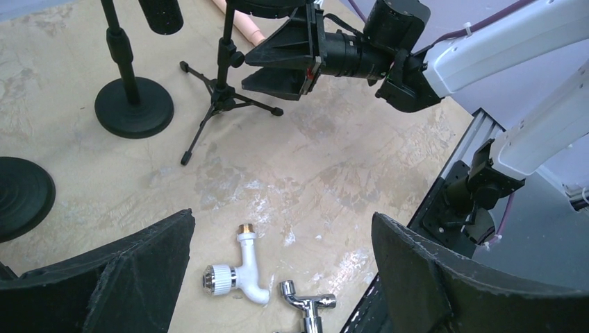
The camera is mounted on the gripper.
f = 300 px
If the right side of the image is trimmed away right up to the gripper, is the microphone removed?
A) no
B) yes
A
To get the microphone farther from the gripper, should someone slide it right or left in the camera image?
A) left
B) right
A
